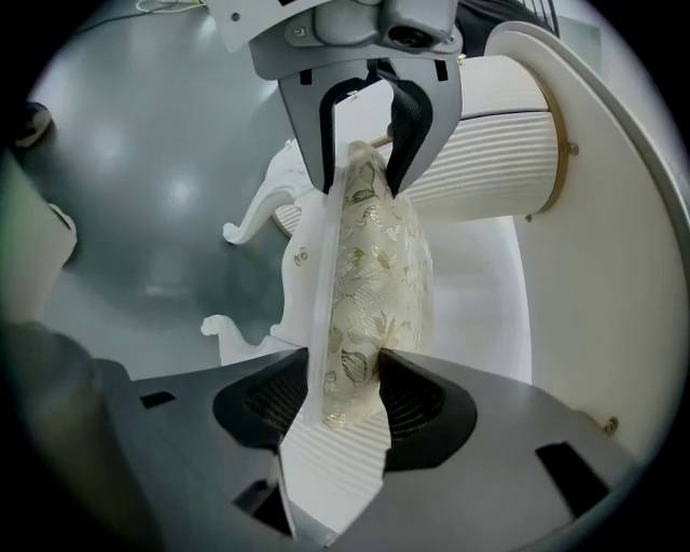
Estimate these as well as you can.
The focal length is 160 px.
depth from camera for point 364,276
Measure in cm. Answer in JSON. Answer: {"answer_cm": 10.0}
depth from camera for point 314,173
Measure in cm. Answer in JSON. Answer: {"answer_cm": 10.3}
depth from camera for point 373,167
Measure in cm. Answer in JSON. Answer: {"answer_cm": 10.7}
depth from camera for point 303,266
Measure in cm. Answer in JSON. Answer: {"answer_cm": 11.4}
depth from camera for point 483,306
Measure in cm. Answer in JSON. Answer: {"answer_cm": 42.4}
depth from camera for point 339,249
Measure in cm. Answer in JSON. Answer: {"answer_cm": 10.4}
